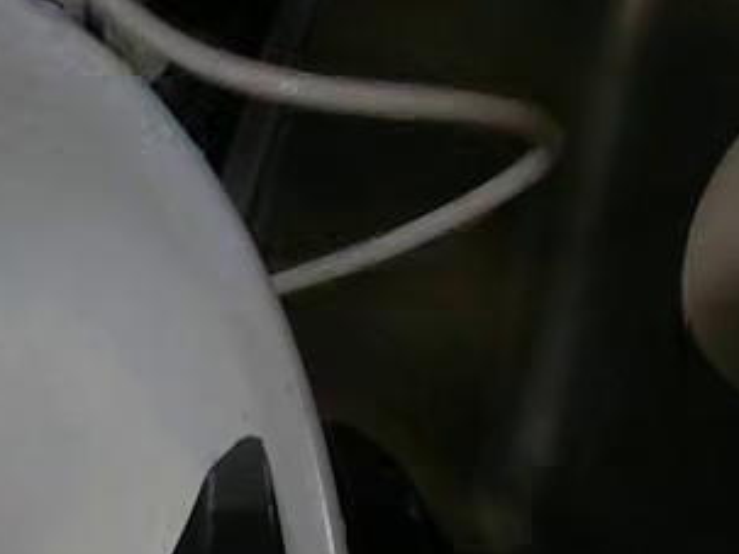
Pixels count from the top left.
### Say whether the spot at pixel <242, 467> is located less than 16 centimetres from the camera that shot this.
yes

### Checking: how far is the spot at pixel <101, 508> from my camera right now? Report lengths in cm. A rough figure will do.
approx. 12 centimetres

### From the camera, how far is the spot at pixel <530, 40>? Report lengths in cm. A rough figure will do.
approx. 53 centimetres

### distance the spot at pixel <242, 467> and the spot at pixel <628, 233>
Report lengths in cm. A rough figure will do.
approx. 45 centimetres

